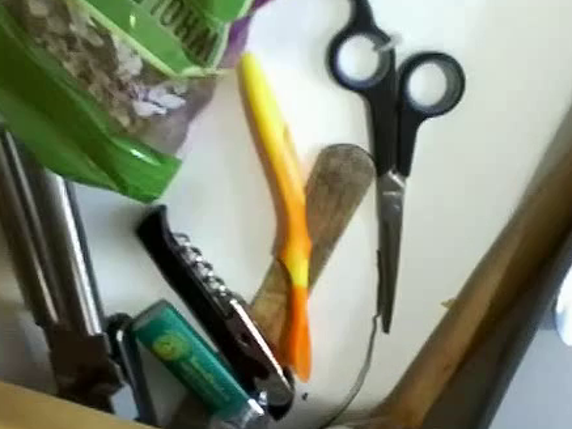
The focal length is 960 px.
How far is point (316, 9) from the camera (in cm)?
41.4
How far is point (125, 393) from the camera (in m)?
0.490
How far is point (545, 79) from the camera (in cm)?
42.5
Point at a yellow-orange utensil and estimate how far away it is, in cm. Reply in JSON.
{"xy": [272, 137], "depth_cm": 42.8}
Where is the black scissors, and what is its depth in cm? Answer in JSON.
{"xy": [401, 111], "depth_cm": 42.8}
